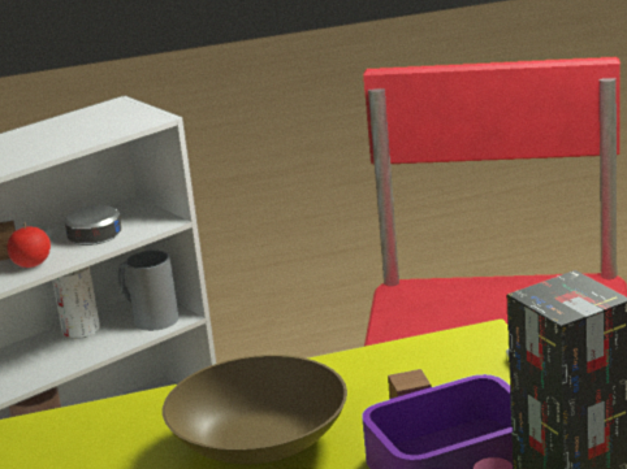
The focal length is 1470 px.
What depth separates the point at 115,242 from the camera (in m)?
2.291

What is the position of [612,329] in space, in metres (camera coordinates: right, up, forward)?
(0.235, -0.075, 1.152)

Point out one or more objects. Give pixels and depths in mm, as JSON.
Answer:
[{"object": "box", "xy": [570, 399], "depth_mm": 1154}, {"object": "tray", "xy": [437, 429], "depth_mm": 1384}]

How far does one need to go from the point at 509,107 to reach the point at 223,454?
1.258m

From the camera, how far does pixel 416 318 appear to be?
2.467 metres

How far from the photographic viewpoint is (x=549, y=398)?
3.829ft

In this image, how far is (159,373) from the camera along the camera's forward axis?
8.489 feet

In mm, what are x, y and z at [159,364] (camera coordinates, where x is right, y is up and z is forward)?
(-269, -227, 2582)

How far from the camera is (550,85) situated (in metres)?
2.417

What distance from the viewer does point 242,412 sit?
1.448 m

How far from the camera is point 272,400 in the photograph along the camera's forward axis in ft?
4.773

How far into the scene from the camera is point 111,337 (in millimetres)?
2375

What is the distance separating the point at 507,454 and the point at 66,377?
1118 millimetres

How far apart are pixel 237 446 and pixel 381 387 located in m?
0.170

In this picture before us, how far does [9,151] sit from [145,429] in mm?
867
